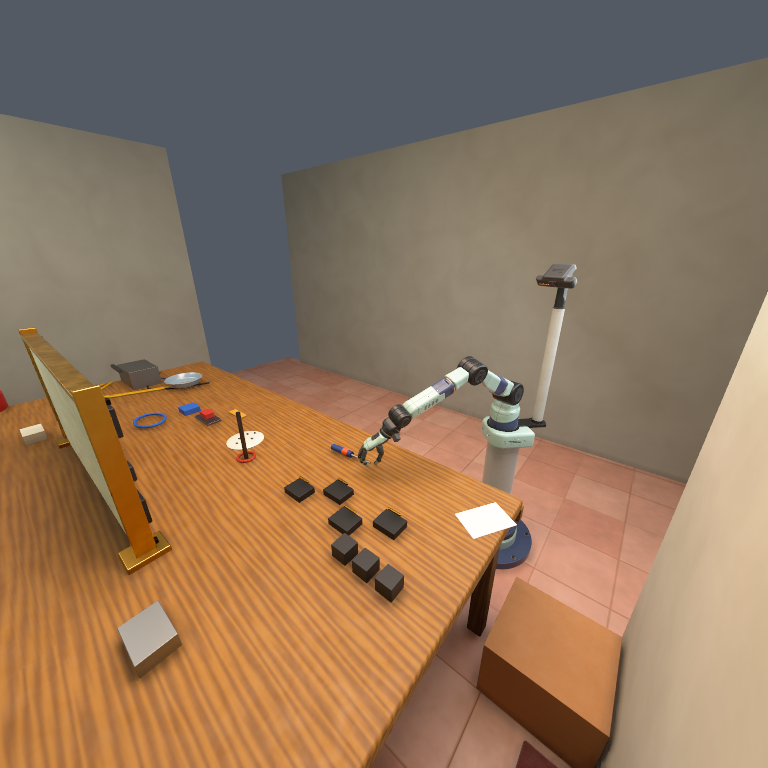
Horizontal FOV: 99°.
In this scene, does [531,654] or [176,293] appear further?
[176,293]

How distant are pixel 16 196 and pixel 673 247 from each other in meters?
4.842

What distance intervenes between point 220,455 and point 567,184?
2942 mm

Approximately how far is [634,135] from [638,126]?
0.047 meters

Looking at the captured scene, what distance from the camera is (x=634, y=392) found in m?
2.536

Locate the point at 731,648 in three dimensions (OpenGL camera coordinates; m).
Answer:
(0.523, -0.398, -0.491)

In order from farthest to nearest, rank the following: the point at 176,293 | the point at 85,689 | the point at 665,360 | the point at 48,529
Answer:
1. the point at 176,293
2. the point at 665,360
3. the point at 48,529
4. the point at 85,689

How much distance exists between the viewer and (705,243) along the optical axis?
2069 mm

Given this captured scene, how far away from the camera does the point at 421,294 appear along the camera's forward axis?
348.4cm

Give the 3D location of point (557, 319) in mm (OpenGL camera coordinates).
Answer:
(816, 303, -1537)

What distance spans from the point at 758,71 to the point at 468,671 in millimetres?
3366

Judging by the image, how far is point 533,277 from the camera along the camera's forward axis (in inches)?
108.29

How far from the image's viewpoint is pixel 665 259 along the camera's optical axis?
2.207 metres

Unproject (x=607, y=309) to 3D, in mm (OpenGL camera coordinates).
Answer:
(1705, 568, -2491)

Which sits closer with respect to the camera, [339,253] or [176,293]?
[176,293]

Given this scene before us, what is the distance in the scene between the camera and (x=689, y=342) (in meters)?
2.252

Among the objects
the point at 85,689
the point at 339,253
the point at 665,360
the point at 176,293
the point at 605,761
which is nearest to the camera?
the point at 85,689

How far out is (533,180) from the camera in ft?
8.370

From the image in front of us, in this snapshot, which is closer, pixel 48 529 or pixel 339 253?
pixel 48 529

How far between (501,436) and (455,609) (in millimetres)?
937

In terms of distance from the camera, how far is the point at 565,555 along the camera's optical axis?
190.9cm

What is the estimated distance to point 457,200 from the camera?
9.719 ft

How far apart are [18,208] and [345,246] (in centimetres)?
279.8
